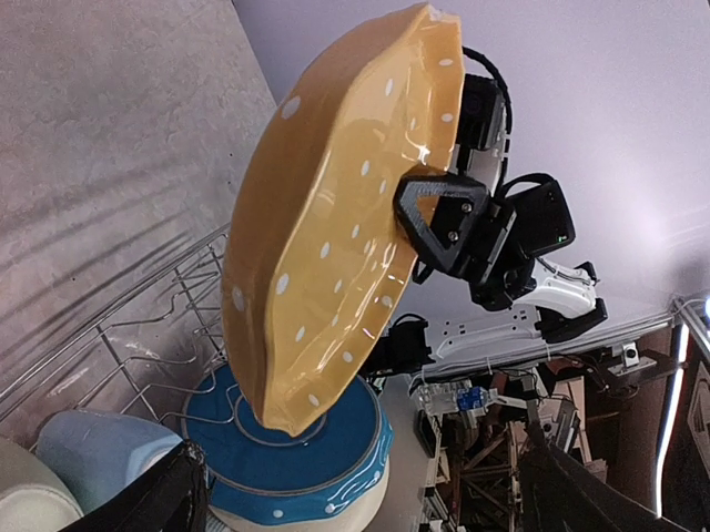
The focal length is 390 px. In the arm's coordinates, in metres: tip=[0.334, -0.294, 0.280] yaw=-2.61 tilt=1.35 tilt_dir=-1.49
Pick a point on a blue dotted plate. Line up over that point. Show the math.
Blue dotted plate: pixel (277, 479)
Going straight down, the gripper lands at: (75, 449)
Error right in the image ≈ 0.142 m
Error up in the image ≈ 0.008 m, after correcting for the viewing angle (in raw pixels, the point is below the landing spot)
Image right, in the arm's axes = (cos(yaw), sin(yaw)) = (cos(-2.61), sin(-2.61)) = (-0.862, -0.507)
Image up, in the arm's axes = (-sin(yaw), cos(yaw)) = (0.507, -0.862)
Move = error right × image right + error up × image up = 0.142 × (-0.862, -0.507) + 0.008 × (0.507, -0.862) = (-0.118, -0.079) m
Target = tip + move = (0.334, -0.294) + (-0.118, -0.079) = (0.216, -0.373) m
Distance to move = √((-0.118)² + (-0.079)²) = 0.142 m
Lined up before moving (within 0.02 m)? 0.142 ≥ 0.02, so no
